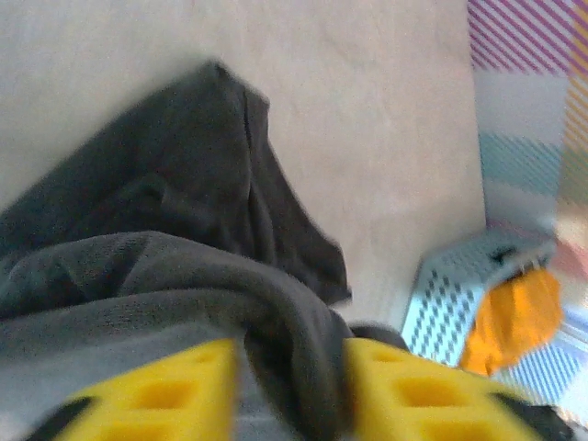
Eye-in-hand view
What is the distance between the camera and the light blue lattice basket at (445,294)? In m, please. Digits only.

0.422

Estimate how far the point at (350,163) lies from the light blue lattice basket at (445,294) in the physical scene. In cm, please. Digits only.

22.3

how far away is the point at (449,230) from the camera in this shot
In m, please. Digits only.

0.467

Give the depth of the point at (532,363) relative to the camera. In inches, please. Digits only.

25.5

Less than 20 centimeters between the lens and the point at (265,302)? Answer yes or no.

Yes.

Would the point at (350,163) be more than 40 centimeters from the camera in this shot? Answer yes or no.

No.

